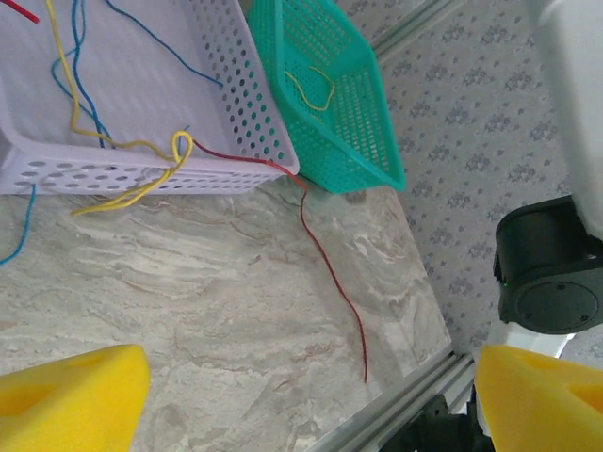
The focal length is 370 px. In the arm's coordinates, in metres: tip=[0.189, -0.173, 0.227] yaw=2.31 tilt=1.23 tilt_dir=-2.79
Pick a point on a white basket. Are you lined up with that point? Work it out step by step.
White basket: pixel (145, 94)
Spot straight below the gripper: (38, 431)
Offset right in the image: about -0.019 m (measured parallel to the ground, though from here the point appears right of the landing spot)
Offset up in the image: about 0.300 m
Image right, in the arm's axes = (cos(yaw), sin(yaw)) = (cos(2.31), sin(2.31)) = (-0.674, 0.739)
Image up, in the arm's axes = (-sin(yaw), cos(yaw)) = (-0.739, -0.674)
Move = offset right * image right + offset up * image up = -0.019 * (-0.674, 0.739) + 0.300 * (-0.739, -0.674) = (-0.209, -0.216) m
New position = tip + move = (0.189, -0.173) + (-0.209, -0.216) = (-0.020, -0.389) m
Length of the move = sqrt((-0.209)^2 + (-0.216)^2) = 0.301 m
Lined up (within 0.02 m)? 0.301 >= 0.02, so no
